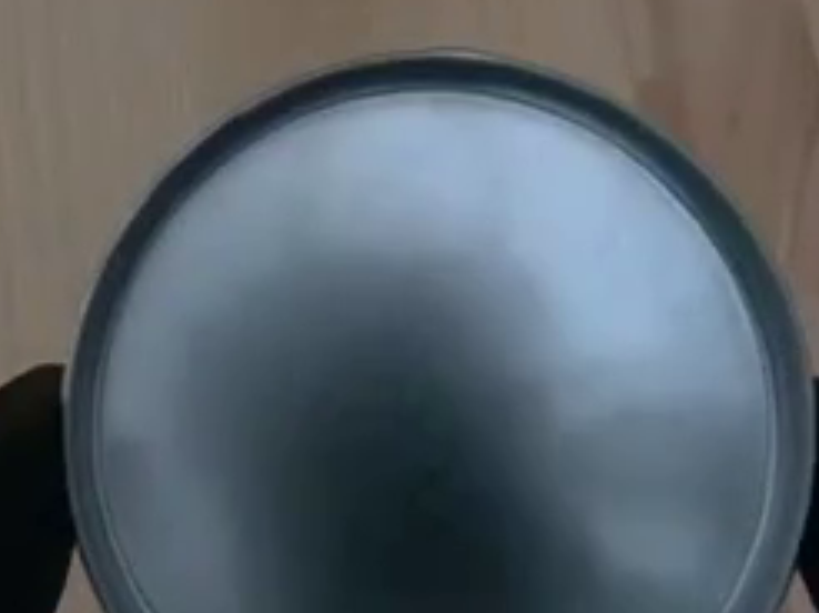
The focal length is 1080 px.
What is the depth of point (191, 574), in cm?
9.6
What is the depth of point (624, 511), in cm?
9.5
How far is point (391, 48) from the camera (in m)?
0.202
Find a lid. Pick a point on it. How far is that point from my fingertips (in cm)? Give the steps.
Where the fingertips would meet: at (453, 432), depth ≈ 11.0 cm
Lid: at (437, 384), depth ≈ 9.8 cm
Ahead = object depth - fingertip depth = 9.8 - 11.0 = -1.2 cm
Right of the fingertips ≈ -0.2 cm
Down from the fingertips ≈ -0.6 cm
Distance = sqrt(ahead^2 + right^2 + down^2) = sqrt((-1.2)^2 + (-0.2)^2 + (-0.6)^2) = 1.4 cm
